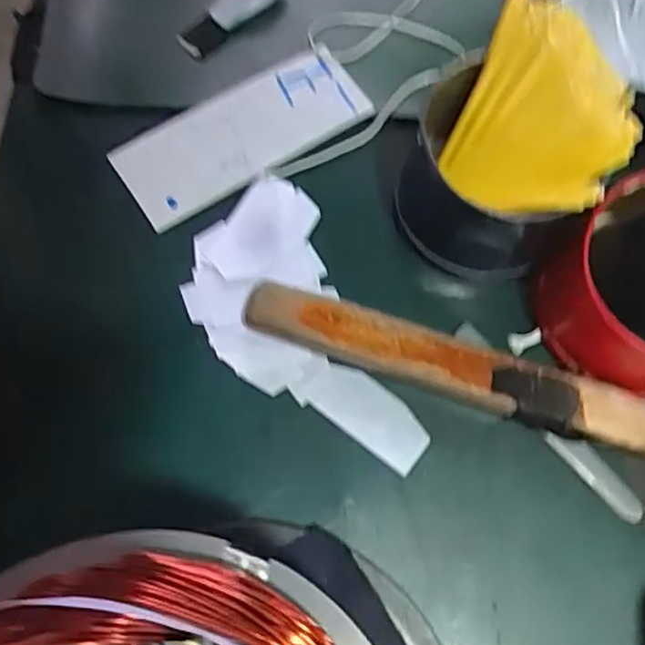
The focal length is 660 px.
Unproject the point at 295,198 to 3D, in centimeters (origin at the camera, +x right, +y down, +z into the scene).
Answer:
(-1.6, -7.4, 39.6)

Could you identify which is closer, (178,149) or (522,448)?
(522,448)

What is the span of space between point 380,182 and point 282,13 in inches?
5.37

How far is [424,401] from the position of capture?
35.7cm

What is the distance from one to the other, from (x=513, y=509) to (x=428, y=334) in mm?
100

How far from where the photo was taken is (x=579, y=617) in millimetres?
325

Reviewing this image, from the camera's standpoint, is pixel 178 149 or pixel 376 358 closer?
pixel 376 358

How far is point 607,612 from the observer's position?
32.6 centimetres

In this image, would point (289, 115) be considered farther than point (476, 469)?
Yes

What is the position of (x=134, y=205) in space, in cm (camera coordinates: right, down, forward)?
(-10.9, -6.8, 38.7)

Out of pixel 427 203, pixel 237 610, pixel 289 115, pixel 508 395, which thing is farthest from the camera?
pixel 289 115

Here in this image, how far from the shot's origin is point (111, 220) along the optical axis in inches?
15.51

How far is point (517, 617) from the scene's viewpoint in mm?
326

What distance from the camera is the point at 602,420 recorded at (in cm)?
33.4

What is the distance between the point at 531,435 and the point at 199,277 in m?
0.199

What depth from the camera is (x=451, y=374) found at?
335 mm

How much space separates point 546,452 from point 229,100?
278 mm

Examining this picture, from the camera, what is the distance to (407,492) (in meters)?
0.347

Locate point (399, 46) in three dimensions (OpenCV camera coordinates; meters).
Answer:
(0.050, -0.178, 0.426)

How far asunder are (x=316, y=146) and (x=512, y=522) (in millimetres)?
239

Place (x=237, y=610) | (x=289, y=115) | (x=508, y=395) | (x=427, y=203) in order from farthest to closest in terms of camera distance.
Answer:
(x=289, y=115) > (x=427, y=203) > (x=508, y=395) > (x=237, y=610)

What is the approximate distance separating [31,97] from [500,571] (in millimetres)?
383

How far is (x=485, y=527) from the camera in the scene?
1.112ft
